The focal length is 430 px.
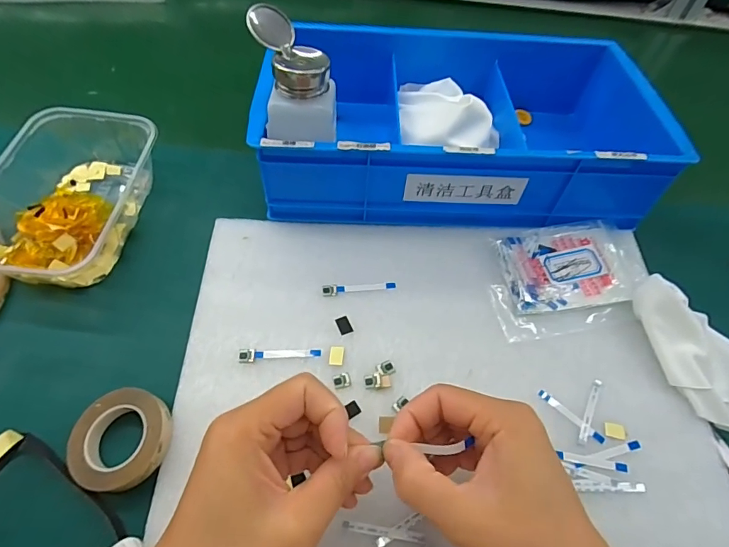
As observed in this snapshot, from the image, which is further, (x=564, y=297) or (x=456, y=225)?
(x=456, y=225)

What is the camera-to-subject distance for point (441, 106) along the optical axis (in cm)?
40.0

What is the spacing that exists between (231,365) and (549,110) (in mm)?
448

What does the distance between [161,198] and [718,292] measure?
529 mm

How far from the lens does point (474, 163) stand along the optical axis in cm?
33.4

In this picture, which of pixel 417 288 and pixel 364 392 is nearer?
pixel 364 392

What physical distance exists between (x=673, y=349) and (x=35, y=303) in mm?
499

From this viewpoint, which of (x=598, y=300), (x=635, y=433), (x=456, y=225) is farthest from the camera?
(x=456, y=225)

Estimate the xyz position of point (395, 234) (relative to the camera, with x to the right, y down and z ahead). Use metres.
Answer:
(0.028, -0.035, 0.386)

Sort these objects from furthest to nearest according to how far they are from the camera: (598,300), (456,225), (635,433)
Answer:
(456,225) → (598,300) → (635,433)

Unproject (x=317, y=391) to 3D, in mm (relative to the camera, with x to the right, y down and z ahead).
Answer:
(-24, 60, 218)

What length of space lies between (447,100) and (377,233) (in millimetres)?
143

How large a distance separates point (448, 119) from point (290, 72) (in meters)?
0.157

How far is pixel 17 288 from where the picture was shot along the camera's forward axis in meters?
0.351

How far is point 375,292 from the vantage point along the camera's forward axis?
1.157 ft

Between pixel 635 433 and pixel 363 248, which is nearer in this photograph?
pixel 635 433

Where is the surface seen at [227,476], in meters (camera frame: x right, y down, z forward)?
(-0.061, 0.090, 0.191)

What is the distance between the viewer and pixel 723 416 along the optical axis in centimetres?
30.7

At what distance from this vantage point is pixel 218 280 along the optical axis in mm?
350

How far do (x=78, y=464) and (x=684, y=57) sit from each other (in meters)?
0.911

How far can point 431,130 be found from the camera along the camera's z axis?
39.8 cm

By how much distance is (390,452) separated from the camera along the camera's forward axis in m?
0.227

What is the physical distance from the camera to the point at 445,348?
0.330 m
